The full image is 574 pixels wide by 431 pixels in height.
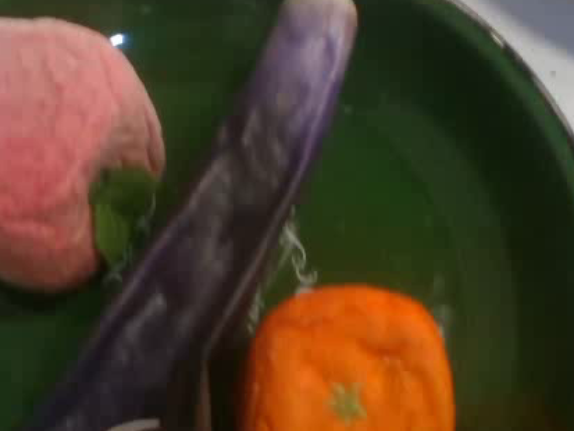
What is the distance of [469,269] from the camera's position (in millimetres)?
254

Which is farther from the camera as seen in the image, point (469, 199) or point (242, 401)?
point (469, 199)

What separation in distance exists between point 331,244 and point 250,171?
4.8 centimetres

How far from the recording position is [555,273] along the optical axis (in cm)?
24.1

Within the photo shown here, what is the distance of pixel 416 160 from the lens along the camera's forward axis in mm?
262

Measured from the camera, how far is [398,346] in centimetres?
20.0

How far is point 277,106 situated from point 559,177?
3.21 inches

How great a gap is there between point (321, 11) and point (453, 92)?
0.050 meters

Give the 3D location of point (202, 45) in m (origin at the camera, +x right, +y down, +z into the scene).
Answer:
(-0.027, -0.055, 0.270)

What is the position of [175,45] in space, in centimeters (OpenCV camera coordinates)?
(-3.6, -5.5, 26.9)

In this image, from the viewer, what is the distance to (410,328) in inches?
7.93

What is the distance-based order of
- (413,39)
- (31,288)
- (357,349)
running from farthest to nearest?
1. (413,39)
2. (31,288)
3. (357,349)

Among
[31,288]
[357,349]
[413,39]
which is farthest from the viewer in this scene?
[413,39]

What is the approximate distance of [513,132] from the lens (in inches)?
9.73

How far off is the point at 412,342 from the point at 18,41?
12.1cm

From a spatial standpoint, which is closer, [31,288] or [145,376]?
[145,376]

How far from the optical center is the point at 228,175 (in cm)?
21.8

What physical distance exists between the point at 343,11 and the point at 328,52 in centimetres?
1.4

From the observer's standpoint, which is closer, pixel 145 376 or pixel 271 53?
pixel 145 376

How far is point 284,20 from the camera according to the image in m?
0.234

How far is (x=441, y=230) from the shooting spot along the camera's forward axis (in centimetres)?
25.7

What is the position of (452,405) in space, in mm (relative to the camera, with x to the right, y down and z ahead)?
(39, 45, 202)

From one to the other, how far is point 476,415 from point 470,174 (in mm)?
70
